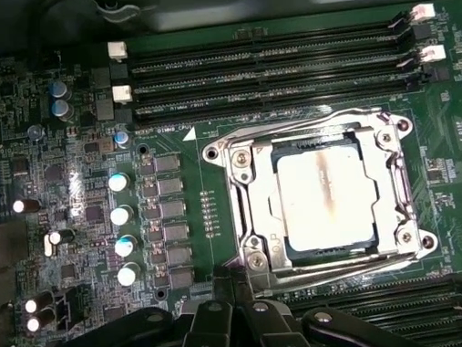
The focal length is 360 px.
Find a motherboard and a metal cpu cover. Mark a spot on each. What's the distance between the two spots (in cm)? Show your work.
Motherboard: pixel (316, 152), depth: about 16.4 cm
Metal cpu cover: pixel (323, 208), depth: about 16.1 cm
Offset in the image plane: about 2.5 cm
Depth offset = 16.4 - 16.1 = 0.3 cm
Distance = sqrt(offset in the image plane^2 + depth offset^2) = sqrt(2.5^2 + 0.3^2) = 2.5 cm
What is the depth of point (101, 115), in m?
0.167
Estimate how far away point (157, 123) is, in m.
0.172
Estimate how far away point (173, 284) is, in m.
0.157
